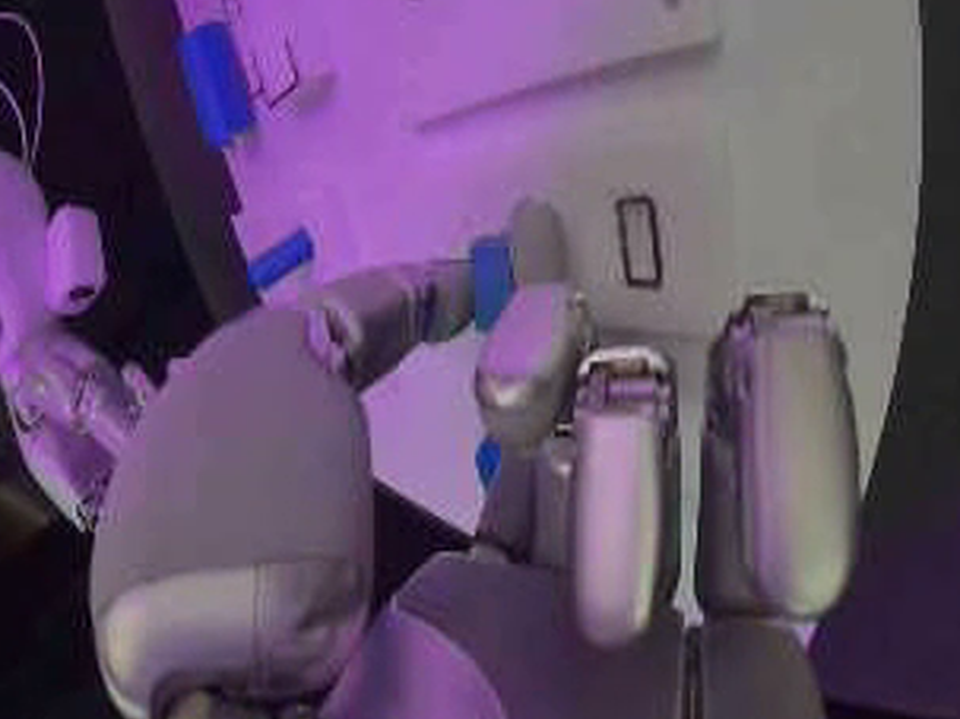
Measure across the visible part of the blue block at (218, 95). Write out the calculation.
Actual span ≈ 6.3 cm
Endpoints: (202, 27), (230, 141)
Span in pixels = √((230 - 202)² + (141 - 27)²) = 117 px
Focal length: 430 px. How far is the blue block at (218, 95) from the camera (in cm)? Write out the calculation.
Distance from the camera = focal length · actual span / span in pixels = 430 · 6.3 / 117 = 23.2 cm
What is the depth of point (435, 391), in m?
0.25
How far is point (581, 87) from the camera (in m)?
0.12
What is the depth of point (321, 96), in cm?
19.8
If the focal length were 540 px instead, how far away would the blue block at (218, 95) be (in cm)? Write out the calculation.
Distance from the camera = focal length · actual span / span in pixels = 540 · 6.3 / 117 = 29.1 cm
